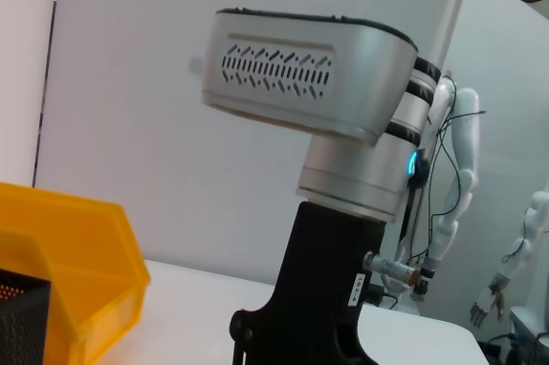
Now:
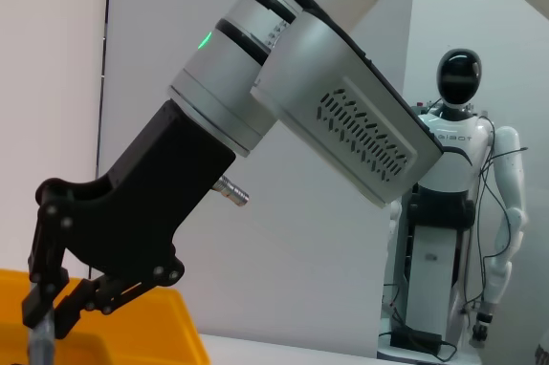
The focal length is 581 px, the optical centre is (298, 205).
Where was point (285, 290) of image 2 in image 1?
[234, 222]
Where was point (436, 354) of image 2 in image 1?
[378, 304]
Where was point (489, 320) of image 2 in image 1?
[430, 275]
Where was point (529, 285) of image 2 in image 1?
[472, 246]
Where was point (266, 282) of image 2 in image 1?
[215, 212]
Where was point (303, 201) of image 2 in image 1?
[259, 133]
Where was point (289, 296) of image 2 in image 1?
[237, 228]
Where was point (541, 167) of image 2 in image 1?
[497, 133]
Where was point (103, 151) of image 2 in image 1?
[52, 61]
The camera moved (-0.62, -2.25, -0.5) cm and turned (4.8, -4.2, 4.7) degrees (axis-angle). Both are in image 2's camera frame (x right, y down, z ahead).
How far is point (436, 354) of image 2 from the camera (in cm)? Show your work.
Same point in image 1: (378, 304)
Lens distortion: small
With the camera's turn undone = (378, 304) rotated by (-4.8, 4.2, -4.7) degrees = (434, 348)
Shift in y = 348 − 354 = -6 px, too small to triangulate
Depth by eye ≈ 233.7 cm
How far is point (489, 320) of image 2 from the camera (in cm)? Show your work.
Same point in image 1: (430, 275)
Lens distortion: small
With the camera's turn undone = (430, 275) rotated by (-4.8, 4.2, -4.7) degrees = (485, 314)
Shift in y = 314 − 320 = -6 px, too small to triangulate
Depth by eye ≈ 222.7 cm
